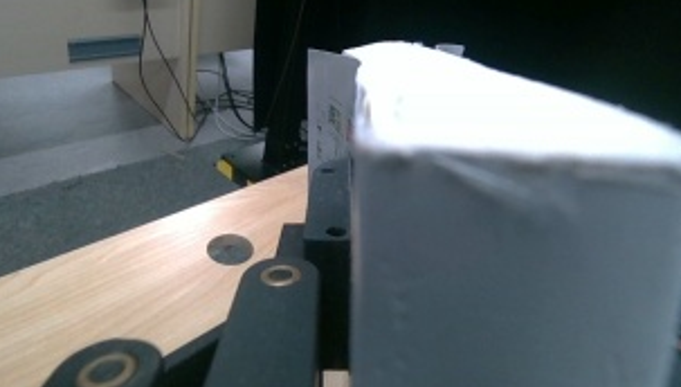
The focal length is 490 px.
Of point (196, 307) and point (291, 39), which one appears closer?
point (196, 307)

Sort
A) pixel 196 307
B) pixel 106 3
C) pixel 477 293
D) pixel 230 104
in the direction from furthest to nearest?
pixel 230 104
pixel 106 3
pixel 196 307
pixel 477 293

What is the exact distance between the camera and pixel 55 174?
1545mm

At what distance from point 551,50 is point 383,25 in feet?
1.947

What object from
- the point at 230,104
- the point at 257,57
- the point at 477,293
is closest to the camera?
the point at 477,293

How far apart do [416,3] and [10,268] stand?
4.306 ft

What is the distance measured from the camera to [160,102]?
1.789m

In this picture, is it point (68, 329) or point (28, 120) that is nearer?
point (68, 329)

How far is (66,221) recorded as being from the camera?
4.547 feet

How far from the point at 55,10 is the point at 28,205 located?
1.823ft

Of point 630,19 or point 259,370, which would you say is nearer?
point 259,370

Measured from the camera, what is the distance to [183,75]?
170.5 cm

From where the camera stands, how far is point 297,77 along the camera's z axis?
1608mm

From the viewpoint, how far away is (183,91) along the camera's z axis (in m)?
1.745

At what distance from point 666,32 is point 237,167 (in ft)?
4.353

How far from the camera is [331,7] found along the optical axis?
1528 millimetres

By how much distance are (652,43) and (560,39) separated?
0.659ft

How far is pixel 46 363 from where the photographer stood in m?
0.393

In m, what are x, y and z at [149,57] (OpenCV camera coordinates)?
(-0.623, -0.445, 1.577)

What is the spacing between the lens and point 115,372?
2.59 inches

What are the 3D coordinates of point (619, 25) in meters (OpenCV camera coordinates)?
(0.593, -0.357, 1.007)

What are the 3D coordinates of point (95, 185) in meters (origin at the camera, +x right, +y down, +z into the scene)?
(-0.768, -0.026, 1.536)

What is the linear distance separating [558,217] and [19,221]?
1.589 metres
